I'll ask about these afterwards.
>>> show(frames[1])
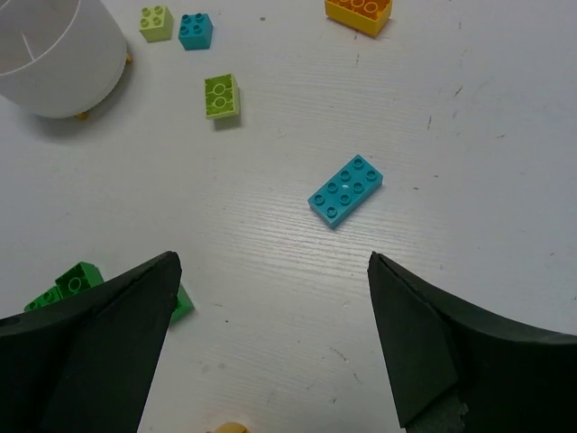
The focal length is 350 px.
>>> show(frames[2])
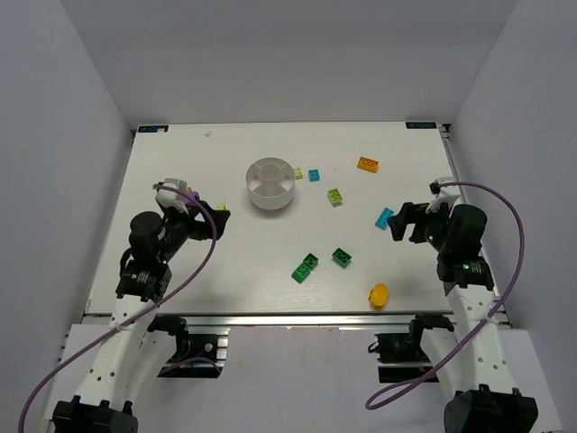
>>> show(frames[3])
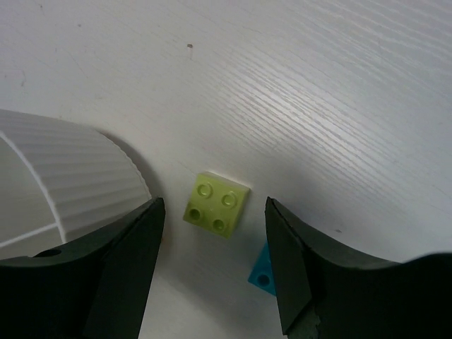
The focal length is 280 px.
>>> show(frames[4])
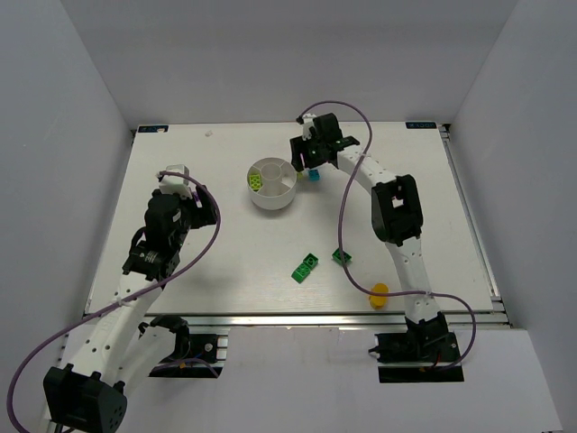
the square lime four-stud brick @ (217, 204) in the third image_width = 34 millimeters
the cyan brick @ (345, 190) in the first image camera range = 314 millimeters
